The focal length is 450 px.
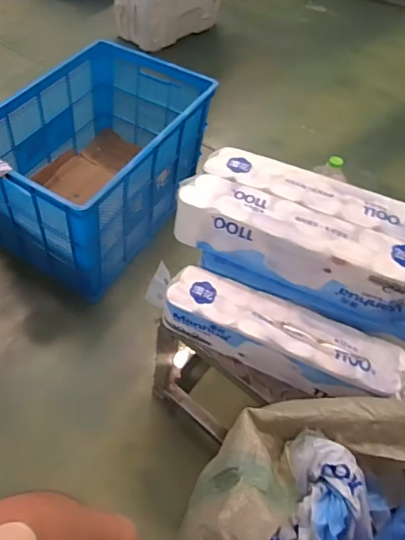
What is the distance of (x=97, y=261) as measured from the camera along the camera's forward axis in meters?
1.466

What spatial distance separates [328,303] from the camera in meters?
0.980

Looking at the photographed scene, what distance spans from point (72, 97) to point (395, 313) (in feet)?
4.541

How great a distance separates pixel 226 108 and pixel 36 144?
47.15 inches

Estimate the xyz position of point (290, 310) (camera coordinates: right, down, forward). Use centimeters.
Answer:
(16.6, 7.3, 96.6)

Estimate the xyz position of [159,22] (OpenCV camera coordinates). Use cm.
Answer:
(-23.6, -138.7, 237.0)

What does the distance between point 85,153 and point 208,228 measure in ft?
4.046

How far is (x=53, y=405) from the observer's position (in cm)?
144.6

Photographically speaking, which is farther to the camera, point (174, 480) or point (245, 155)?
point (174, 480)

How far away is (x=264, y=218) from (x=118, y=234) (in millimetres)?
753

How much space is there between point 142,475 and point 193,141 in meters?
1.111

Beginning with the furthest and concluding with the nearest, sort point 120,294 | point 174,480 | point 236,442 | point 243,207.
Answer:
point 120,294
point 174,480
point 243,207
point 236,442

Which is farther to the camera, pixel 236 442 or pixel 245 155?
pixel 245 155

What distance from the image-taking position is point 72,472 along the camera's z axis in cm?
137.1

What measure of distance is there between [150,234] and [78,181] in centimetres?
43.5

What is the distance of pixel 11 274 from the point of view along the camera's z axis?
1639 mm

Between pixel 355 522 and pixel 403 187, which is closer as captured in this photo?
pixel 355 522

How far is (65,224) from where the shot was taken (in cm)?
128.6

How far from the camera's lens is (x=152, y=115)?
183.5 centimetres

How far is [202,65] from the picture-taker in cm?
254.3

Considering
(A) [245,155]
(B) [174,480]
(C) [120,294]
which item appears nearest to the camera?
(A) [245,155]

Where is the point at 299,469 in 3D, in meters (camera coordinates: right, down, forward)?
(0.140, 0.303, 0.782)

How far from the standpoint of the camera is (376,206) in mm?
986
